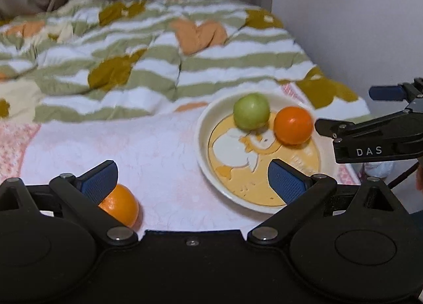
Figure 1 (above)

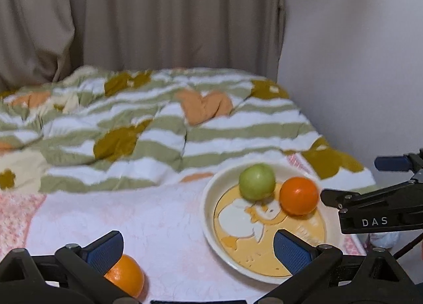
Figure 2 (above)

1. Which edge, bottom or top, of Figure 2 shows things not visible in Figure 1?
Top
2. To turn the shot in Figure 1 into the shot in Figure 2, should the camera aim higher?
Yes
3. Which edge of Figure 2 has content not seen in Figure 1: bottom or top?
Top
